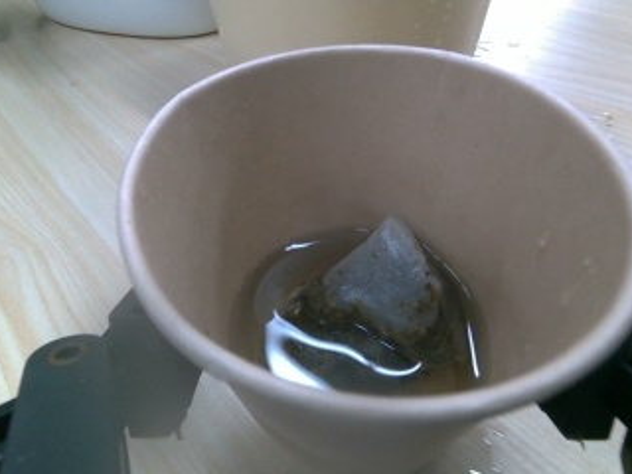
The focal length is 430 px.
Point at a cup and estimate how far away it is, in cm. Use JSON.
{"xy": [267, 26], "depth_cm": 18.1}
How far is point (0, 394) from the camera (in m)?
0.126
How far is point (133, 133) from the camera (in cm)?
21.5
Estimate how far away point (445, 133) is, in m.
0.091
